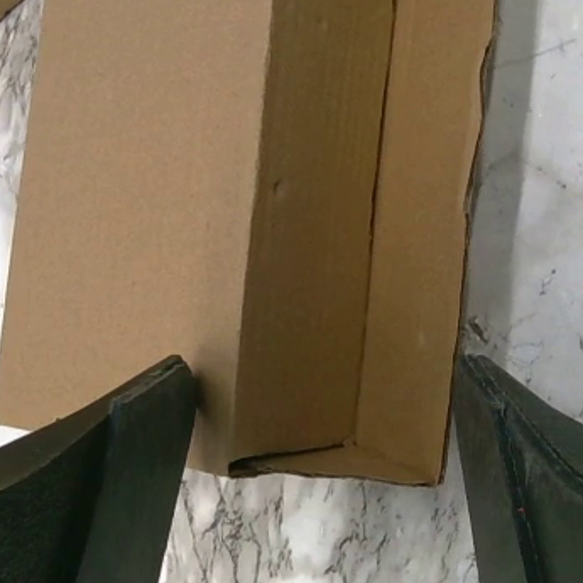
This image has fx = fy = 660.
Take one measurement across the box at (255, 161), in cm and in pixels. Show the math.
Actual size ≈ 12.5 cm
Opposite edges: (29, 136), (468, 185)
Apparent size = √((468 - 29)² + (185 - 136)²) = 442 px
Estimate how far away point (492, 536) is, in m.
0.111
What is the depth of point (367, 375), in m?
0.180
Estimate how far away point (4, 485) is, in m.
0.076
